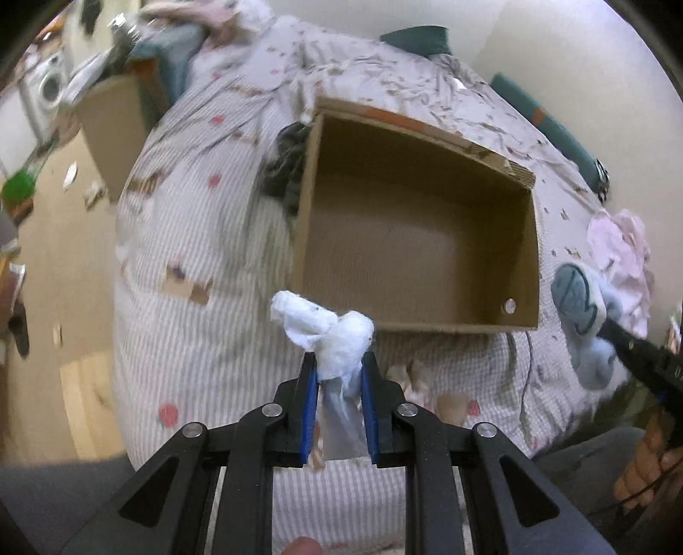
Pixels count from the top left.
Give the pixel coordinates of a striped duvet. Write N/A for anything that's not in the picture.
x=192, y=255
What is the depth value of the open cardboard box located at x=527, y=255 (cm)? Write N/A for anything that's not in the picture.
27.2cm
